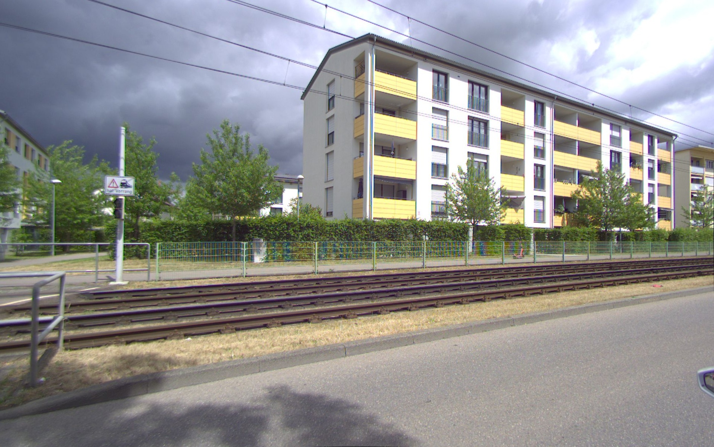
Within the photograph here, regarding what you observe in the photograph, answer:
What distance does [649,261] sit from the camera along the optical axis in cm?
1966

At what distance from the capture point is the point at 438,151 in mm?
27369

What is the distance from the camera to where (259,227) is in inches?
809

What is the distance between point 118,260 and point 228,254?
5.15 meters

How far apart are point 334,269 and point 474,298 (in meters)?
6.03

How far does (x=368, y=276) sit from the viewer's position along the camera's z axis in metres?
12.8

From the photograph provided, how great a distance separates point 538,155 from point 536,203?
4109 millimetres

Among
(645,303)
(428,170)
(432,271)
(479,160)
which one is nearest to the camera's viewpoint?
(645,303)

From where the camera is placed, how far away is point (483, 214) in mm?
23986

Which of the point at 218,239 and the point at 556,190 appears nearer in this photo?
the point at 218,239

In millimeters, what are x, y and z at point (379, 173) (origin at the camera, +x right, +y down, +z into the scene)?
(1395, -3453, 25189)

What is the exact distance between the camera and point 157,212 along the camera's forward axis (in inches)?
748

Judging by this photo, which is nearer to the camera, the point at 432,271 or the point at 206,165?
the point at 432,271

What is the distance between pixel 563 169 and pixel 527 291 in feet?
105

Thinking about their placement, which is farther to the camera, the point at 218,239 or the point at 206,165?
the point at 218,239

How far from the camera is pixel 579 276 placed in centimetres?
1332

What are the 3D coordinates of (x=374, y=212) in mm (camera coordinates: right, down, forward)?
(979, -877, 24291)

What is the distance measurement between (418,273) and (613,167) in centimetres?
3652

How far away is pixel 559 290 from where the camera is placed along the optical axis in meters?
9.57

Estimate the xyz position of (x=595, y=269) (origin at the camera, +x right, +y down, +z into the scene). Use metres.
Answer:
(9.22, 1.61, 14.31)

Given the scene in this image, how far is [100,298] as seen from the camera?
846 centimetres

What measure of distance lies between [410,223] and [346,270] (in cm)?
919

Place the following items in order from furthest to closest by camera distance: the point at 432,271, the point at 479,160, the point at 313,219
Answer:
the point at 479,160 → the point at 313,219 → the point at 432,271
